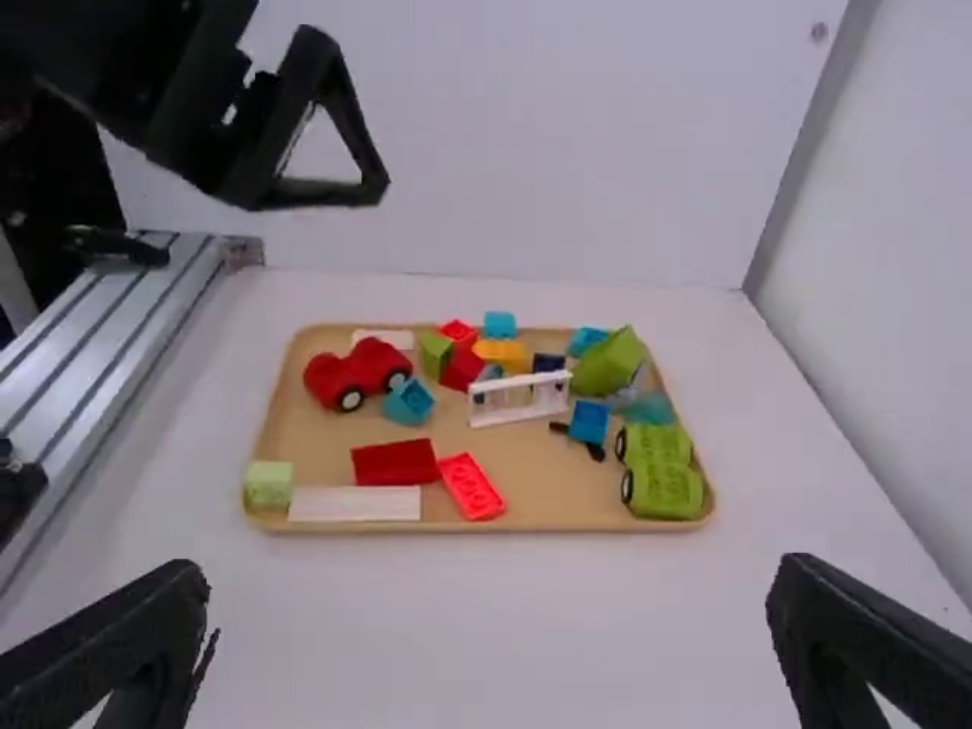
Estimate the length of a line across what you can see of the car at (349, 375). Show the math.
Actual size: about 9.1 cm
Edges: (311, 394), (398, 351)
Apparent size = sqrt((398 - 311)^2 + (394 - 351)^2) = 97 px
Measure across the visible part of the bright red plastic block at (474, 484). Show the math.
Actual size: about 3.1 cm
Edges: (454, 498), (486, 477)
Apparent size = sqrt((486 - 454)^2 + (498 - 477)^2) = 38 px
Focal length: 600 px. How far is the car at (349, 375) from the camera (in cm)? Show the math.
Distance = focal length * actual size / apparent size = 600 * 9.1 / 97 = 56.3 cm
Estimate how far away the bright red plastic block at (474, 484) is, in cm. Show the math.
Distance = focal length * actual size / apparent size = 600 * 3.1 / 38 = 48.9 cm
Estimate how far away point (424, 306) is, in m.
0.708
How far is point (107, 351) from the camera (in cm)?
53.6
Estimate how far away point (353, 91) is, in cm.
22.0
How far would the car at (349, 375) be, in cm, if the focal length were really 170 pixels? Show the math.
Distance = focal length * actual size / apparent size = 170 * 9.1 / 97 = 15.9 cm
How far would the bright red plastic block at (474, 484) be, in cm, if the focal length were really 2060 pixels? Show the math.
Distance = focal length * actual size / apparent size = 2060 * 3.1 / 38 = 168.1 cm
